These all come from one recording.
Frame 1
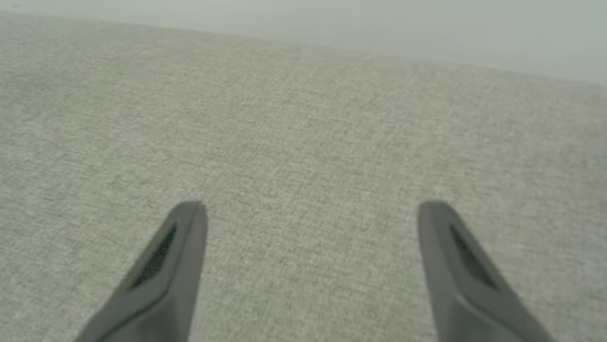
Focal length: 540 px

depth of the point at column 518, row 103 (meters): 0.247
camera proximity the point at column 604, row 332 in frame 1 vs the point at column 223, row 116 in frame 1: point at column 604, row 332 in frame 1
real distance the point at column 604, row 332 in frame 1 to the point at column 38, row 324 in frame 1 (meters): 0.163
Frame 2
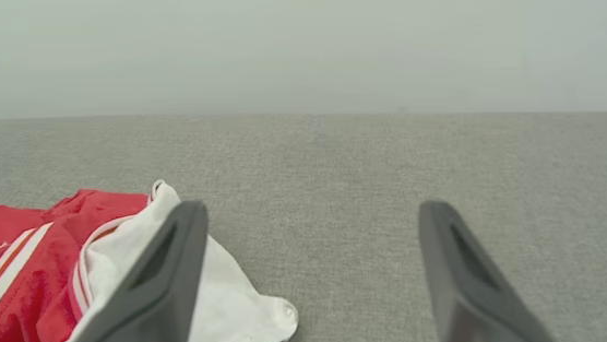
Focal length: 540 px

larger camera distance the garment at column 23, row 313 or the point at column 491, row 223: point at column 491, row 223
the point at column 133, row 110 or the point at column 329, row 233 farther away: point at column 133, row 110
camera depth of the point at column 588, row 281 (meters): 0.299
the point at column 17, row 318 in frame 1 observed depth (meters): 0.160
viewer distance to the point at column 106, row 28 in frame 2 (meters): 0.669
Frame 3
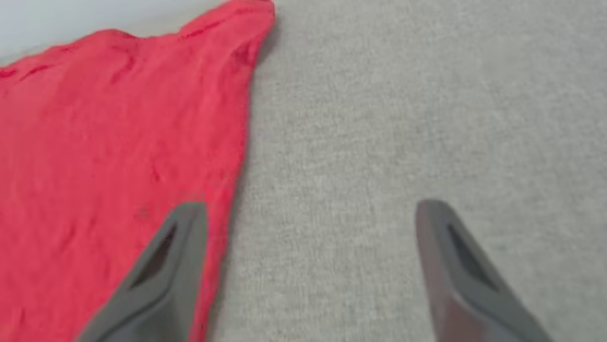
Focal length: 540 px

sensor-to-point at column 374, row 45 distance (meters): 0.299
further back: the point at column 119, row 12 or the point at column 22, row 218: point at column 119, row 12
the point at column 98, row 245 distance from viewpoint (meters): 0.244
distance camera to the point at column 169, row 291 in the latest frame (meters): 0.083
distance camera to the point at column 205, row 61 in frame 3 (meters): 0.317
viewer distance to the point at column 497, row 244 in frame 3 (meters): 0.199
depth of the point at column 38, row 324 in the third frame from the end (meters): 0.157
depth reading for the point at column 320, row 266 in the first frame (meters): 0.168
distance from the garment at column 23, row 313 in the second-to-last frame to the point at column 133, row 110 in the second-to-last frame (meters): 0.515
